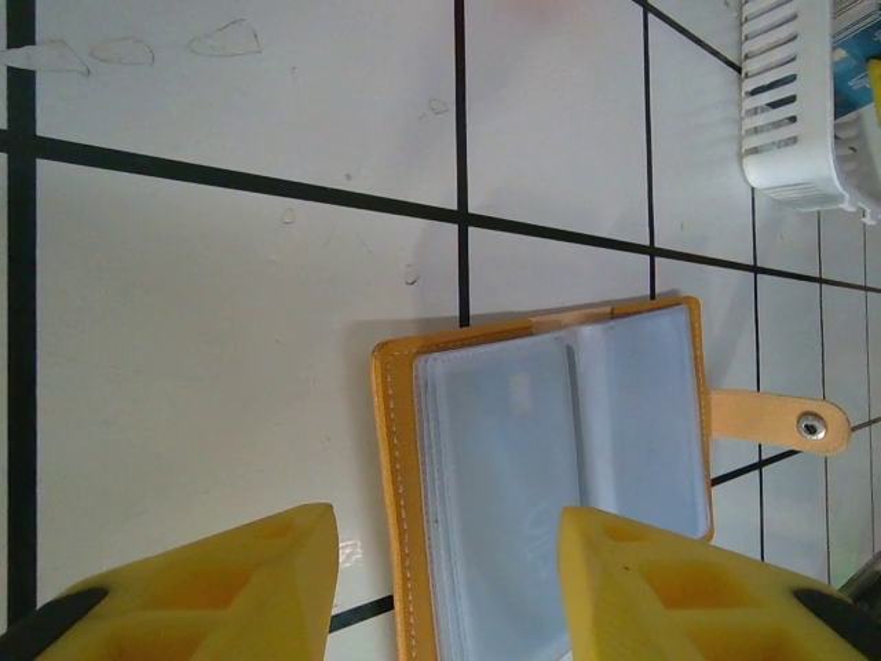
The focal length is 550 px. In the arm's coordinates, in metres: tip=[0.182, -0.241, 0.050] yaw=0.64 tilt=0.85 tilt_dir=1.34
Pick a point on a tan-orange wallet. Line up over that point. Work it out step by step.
Tan-orange wallet: at (733, 413)
Spot straight below the gripper: (326, 488)
Offset right in the picture ≈ 0.178 m
Offset up in the picture ≈ 0.006 m
Picture right, in the arm's axes = (cos(yaw), sin(yaw)) = (cos(0.64), sin(0.64)) = (0.802, 0.597)
Picture up, in the arm's axes = (-sin(yaw), cos(yaw)) = (-0.597, 0.802)
Move = offset right * picture right + offset up * picture up = 0.178 * (0.802, 0.597) + 0.006 * (-0.597, 0.802) = (0.139, 0.111) m
Target = tip + move = (0.182, -0.241) + (0.139, 0.111) = (0.321, -0.130) m
Distance to move = sqrt(0.139^2 + 0.111^2) = 0.178 m
Lined up to begin with (within 0.02 m)? 0.178 >= 0.02, so no
